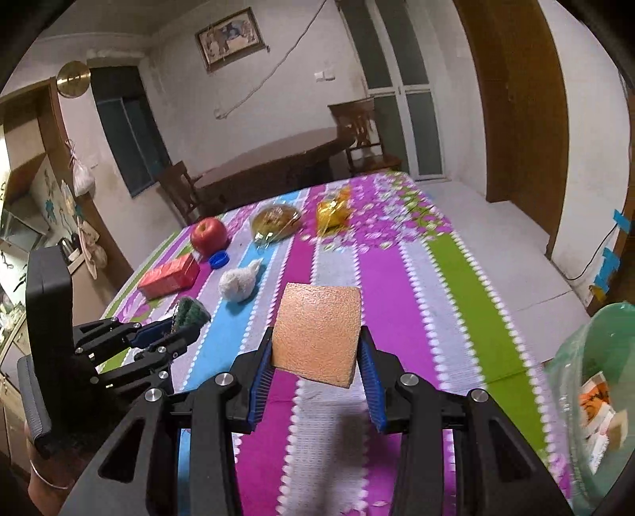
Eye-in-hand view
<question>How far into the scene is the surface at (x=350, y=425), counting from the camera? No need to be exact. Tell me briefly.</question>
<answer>Its depth is about 16 centimeters.</answer>
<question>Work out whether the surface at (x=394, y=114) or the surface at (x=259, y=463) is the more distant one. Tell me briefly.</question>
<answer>The surface at (x=394, y=114) is the farther one.</answer>
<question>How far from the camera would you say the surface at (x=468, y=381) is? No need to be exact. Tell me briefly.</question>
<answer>Its depth is about 15 centimeters.</answer>
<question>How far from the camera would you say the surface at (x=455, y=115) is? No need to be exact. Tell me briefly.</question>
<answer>The camera is 178 centimeters from the surface at (x=455, y=115).</answer>
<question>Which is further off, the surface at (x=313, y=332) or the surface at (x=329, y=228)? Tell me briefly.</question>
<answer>The surface at (x=329, y=228) is the more distant one.</answer>
